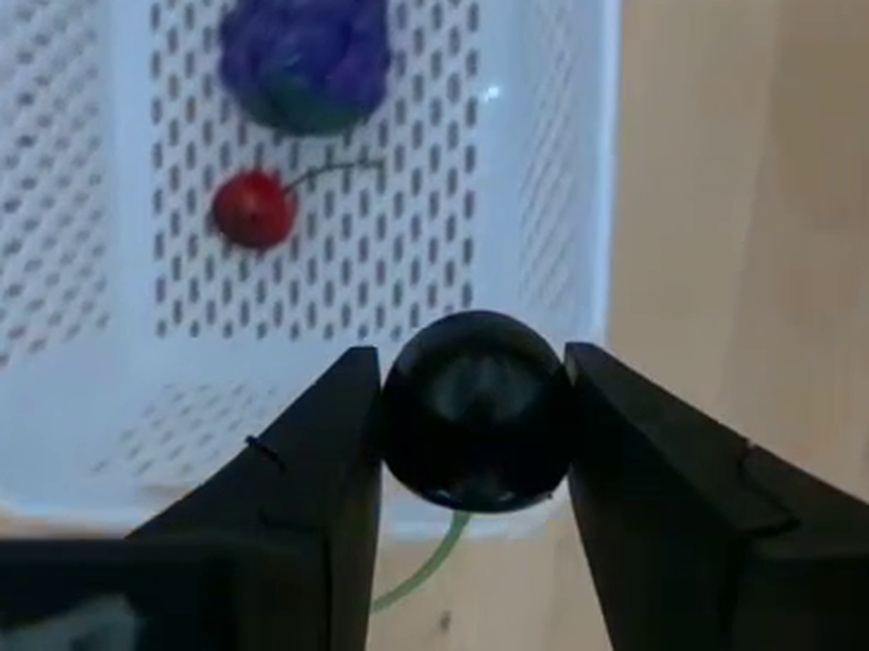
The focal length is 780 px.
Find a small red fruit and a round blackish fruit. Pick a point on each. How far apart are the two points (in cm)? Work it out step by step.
Small red fruit: pixel (254, 211), depth ≈ 23.4 cm
Round blackish fruit: pixel (472, 388), depth ≈ 9.6 cm
Gap across the image ≈ 5.9 cm
Depth gap = 23.4 − 9.6 = 13.8 cm
Total distance = √(gap across the image² + depth gap²) = √(5.9² + 13.8²) = 15.0 cm
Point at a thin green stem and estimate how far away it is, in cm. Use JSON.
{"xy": [441, 554], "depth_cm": 24.1}
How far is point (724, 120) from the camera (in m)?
0.245
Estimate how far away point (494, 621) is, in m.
0.268
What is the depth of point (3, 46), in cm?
20.1
